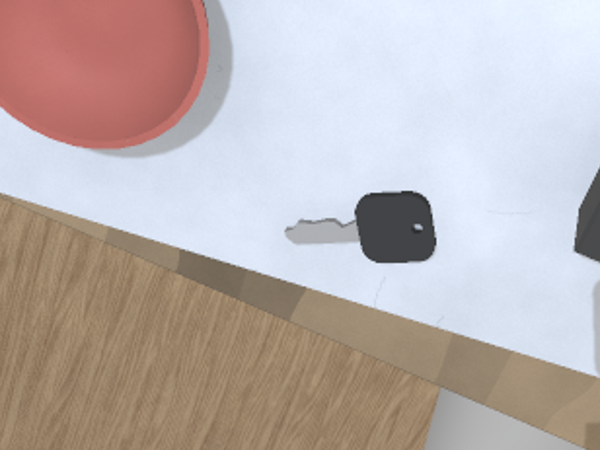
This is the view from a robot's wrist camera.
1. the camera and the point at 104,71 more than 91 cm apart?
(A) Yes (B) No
B
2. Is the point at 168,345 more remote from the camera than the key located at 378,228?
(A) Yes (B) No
A
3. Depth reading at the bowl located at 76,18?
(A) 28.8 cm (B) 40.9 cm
B
